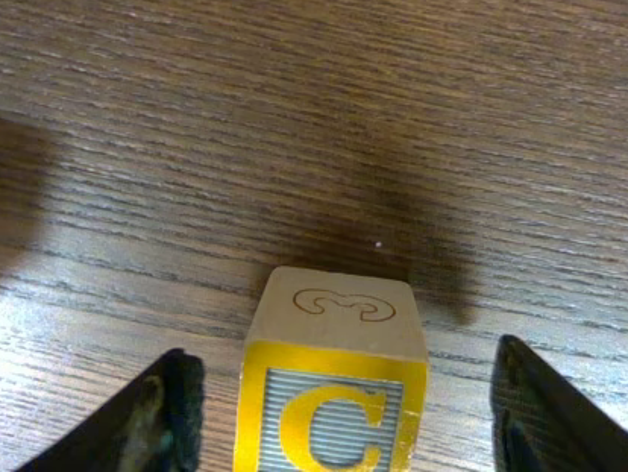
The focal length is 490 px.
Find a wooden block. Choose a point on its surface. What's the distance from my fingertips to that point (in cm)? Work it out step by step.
Where the fingertips would meet: pixel (325, 375), depth: about 9.5 cm
Wooden block: pixel (334, 368), depth: about 7.7 cm
Forward = object depth - fingertip depth = 7.7 - 9.5 = -1.8 cm
Right of the fingertips: about 0.2 cm
Down from the fingertips: about -0.8 cm
Distance = sqrt(forward^2 + right^2 + down^2) = sqrt((-1.8)^2 + 0.2^2 + (-0.8)^2) = 2.0 cm
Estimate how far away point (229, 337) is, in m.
0.11
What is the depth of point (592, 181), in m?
0.10
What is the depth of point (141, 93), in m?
0.10
